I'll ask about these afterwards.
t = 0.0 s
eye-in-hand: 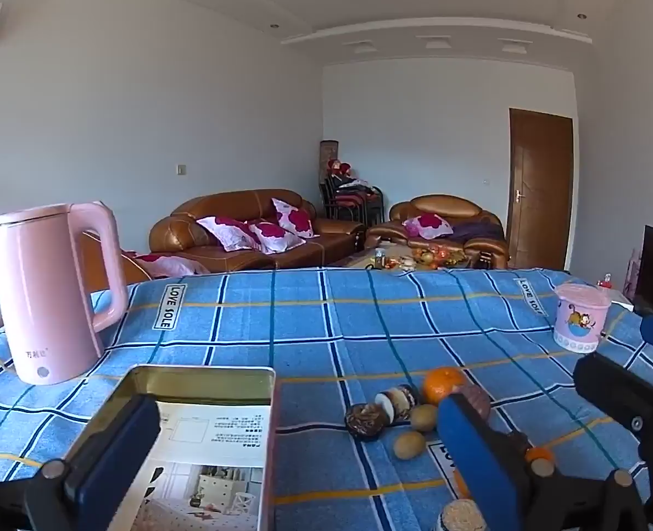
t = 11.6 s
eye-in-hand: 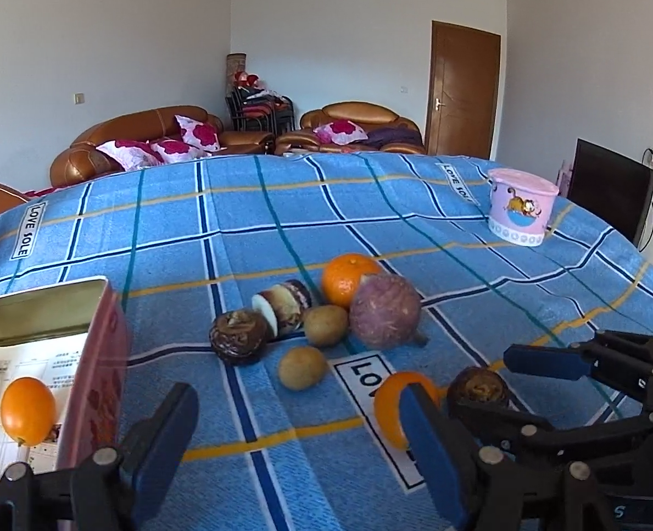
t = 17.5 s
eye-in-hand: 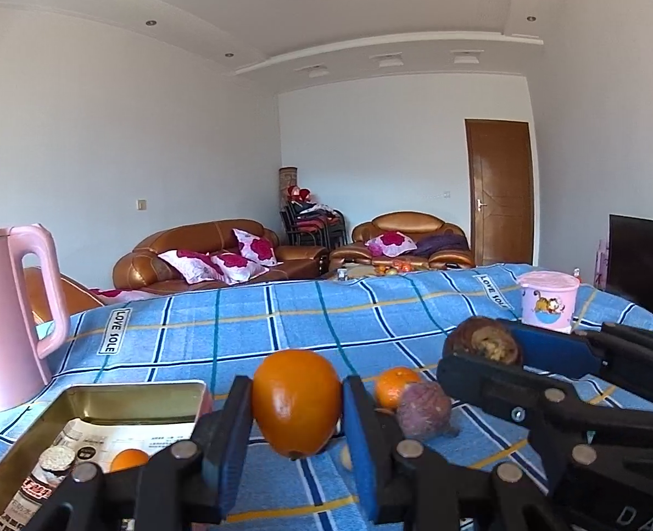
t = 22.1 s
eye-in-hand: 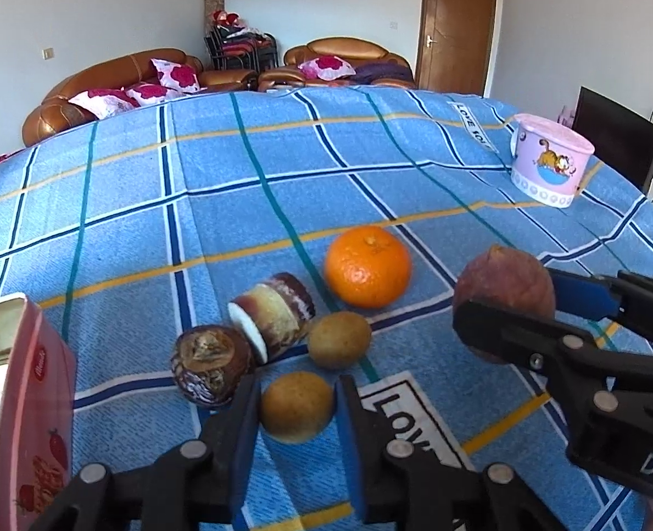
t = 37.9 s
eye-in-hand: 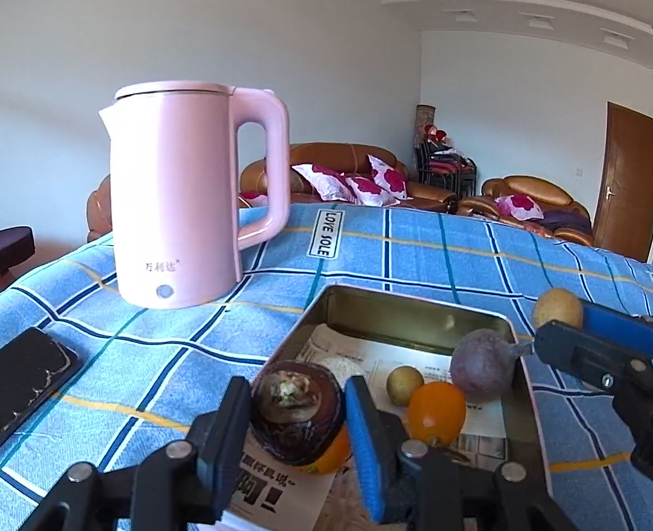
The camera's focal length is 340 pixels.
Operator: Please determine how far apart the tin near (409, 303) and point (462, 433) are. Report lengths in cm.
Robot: 10.4 centimeters
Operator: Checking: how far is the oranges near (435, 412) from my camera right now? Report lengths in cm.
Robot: 16.4 centimeters
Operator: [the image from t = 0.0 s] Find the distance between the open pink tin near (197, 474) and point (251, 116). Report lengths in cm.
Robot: 363.3 centimeters
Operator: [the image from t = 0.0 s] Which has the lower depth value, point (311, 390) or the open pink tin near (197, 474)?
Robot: the open pink tin near (197, 474)
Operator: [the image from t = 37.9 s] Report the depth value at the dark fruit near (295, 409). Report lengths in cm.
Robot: 10.3 centimeters
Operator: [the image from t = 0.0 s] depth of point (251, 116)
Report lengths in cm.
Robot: 330.5 centimeters
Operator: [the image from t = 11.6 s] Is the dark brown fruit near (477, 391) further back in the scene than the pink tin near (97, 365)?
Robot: yes
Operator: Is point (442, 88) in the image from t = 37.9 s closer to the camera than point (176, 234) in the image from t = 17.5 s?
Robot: no
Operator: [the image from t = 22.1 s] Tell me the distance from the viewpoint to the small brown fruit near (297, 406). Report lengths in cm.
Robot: 10.0 centimeters
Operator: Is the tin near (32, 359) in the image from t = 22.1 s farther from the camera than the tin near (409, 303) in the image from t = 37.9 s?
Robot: no
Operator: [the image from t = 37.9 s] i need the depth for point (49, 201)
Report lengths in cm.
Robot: 146.5 centimeters
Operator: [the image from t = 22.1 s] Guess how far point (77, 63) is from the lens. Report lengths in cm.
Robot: 173.0 centimeters
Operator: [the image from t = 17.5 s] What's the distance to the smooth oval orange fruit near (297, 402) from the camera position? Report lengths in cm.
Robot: 10.1 centimeters
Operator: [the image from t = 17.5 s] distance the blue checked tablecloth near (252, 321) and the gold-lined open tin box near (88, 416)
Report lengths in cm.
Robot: 25.4 centimeters
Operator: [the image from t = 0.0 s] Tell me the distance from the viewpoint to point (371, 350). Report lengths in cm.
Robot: 41.0 centimeters
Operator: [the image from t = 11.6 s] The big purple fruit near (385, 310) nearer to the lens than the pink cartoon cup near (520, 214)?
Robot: yes
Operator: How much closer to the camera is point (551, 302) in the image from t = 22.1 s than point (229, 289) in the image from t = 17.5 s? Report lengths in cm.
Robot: 39.7 centimeters
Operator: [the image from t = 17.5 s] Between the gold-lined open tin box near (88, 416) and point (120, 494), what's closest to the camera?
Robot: point (120, 494)
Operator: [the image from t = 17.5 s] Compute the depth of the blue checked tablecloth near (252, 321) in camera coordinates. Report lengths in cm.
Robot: 45.0 centimeters
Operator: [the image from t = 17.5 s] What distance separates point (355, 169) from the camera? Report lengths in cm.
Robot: 440.2 centimeters
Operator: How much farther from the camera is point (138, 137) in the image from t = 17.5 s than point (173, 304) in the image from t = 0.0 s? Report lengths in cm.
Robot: 197.8 centimeters
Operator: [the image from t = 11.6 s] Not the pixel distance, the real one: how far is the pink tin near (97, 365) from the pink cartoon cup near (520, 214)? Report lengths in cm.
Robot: 45.2 centimeters
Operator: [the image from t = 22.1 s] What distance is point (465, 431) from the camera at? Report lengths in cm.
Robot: 12.6 centimeters
